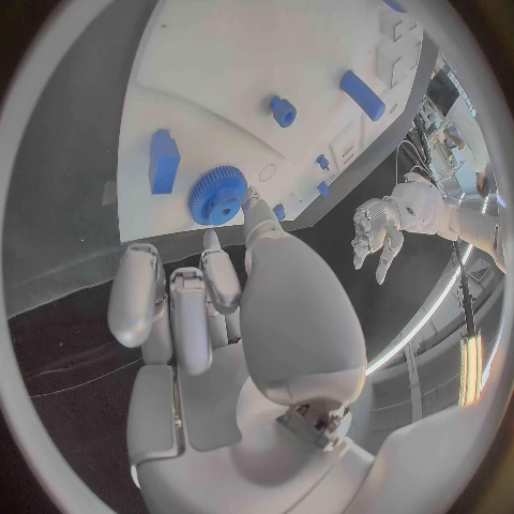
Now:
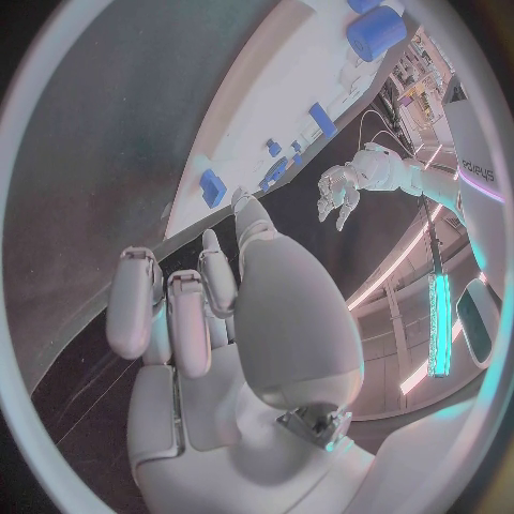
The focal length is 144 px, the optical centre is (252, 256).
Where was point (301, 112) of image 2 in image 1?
[328, 74]
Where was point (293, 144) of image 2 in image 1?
[320, 159]
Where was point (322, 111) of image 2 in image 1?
[360, 79]
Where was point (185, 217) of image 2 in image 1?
[149, 219]
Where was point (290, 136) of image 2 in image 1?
[315, 127]
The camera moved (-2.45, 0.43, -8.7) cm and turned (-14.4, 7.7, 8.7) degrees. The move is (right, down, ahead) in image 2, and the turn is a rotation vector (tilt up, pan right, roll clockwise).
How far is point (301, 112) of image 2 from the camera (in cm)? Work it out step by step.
Match in image 1: (328, 74)
Lens distortion: too large to triangulate
Depth by eye ≈ 12.7 cm
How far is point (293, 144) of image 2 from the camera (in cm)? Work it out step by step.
Match in image 1: (320, 159)
Lens distortion: too large to triangulate
Depth by eye ≈ 24.3 cm
